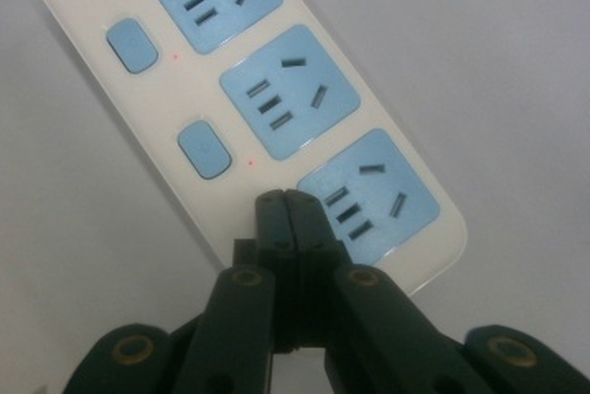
### How wide is the blue switch at pixel (129, 42), for grasping purposes? Tell me briefly.
0.011 m, roughly.

